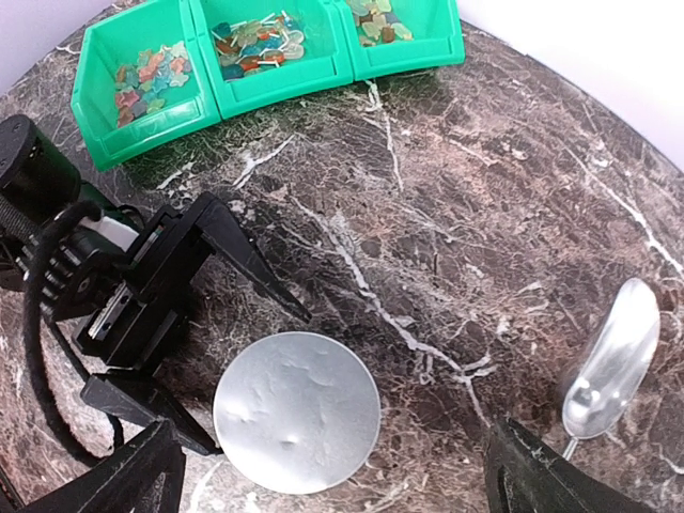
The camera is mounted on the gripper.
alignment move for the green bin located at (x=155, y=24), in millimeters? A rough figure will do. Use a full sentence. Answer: Lining the jaws up with the green bin located at (x=155, y=24) requires a translation of 196 mm left and 183 mm up.
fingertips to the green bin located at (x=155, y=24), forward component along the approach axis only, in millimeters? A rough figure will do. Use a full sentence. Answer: The approach-axis offset between the TCP and the green bin located at (x=155, y=24) is 332 mm.
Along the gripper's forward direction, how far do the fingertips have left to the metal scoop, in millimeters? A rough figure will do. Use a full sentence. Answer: In the gripper's forward direction, the gap from the tips to the metal scoop measures 69 mm.
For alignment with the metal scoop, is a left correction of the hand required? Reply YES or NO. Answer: NO
